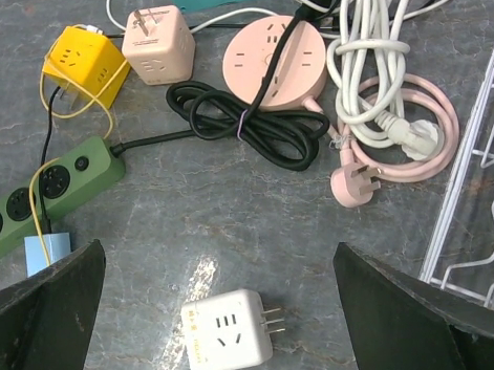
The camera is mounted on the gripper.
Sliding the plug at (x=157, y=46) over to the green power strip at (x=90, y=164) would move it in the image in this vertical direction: down.
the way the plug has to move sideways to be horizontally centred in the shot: right.
